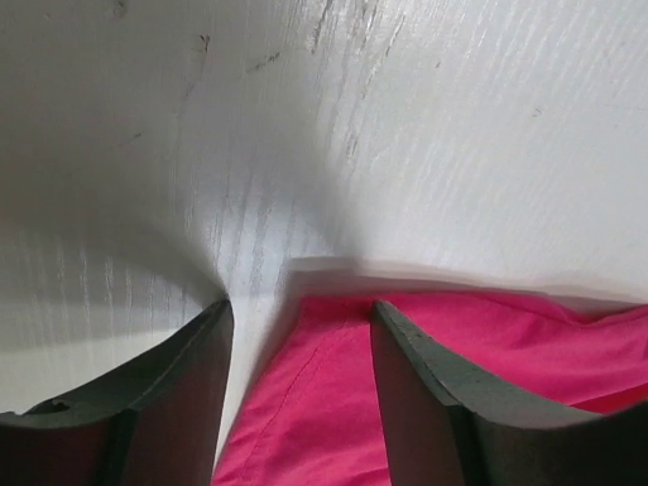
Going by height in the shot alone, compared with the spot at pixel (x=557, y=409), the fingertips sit higher.
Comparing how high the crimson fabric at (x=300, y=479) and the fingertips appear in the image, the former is lower.
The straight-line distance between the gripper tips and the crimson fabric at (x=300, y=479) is 0.13 meters.
